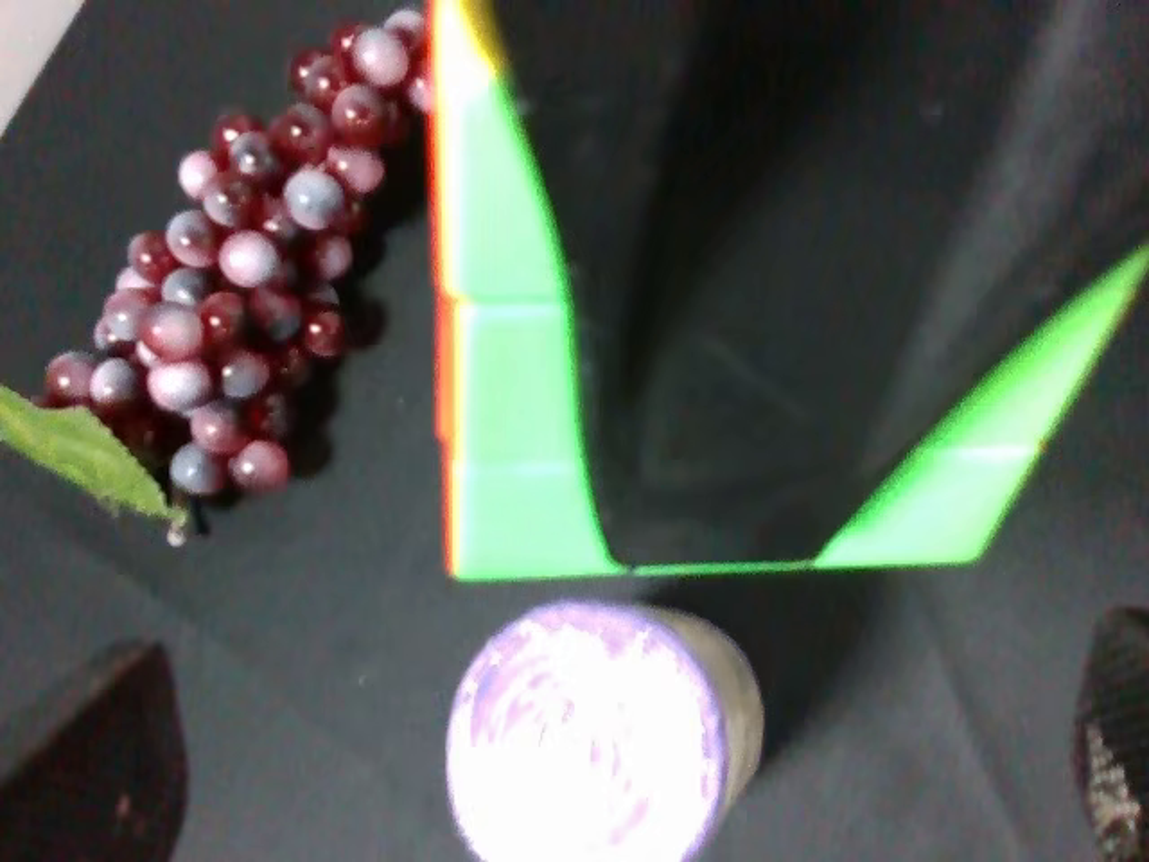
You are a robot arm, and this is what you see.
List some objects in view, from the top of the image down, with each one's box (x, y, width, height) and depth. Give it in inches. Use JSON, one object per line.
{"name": "red grape bunch", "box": [39, 9, 392, 488], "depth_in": 13.5}
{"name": "purple white round container", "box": [447, 602, 318, 260], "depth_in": 9.5}

